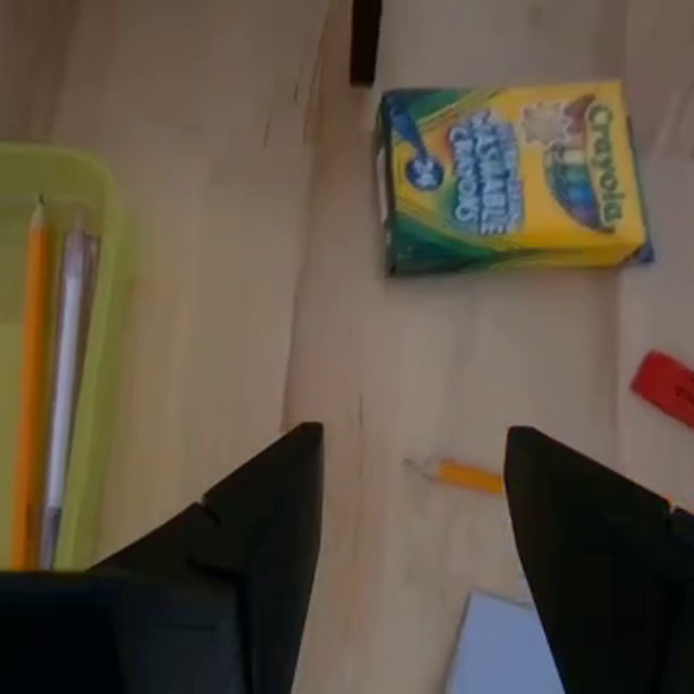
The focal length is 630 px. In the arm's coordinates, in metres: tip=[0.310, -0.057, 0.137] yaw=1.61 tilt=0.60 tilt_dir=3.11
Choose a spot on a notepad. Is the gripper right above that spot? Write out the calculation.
Notepad: pixel (496, 648)
Spot straight below the gripper: (377, 490)
Offset right in the image ≈ 0.047 m
Offset up in the image ≈ -0.060 m
Image right, in the arm's axes = (cos(yaw), sin(yaw)) = (cos(1.61), sin(1.61)) = (-0.039, 0.999)
Image up, in the arm's axes = (-sin(yaw), cos(yaw)) = (-0.999, -0.039)
Move = offset right × image right + offset up × image up = 0.047 × (-0.039, 0.999) + (-0.060) × (-0.999, -0.039) = (0.058, 0.049) m
New position = tip + move = (0.310, -0.057) + (0.058, 0.049) = (0.368, -0.008) m
Distance to move = √(0.058² + 0.049²) = 0.076 m
Lined up (within 0.02 m)? 0.076 ≥ 0.02, so no
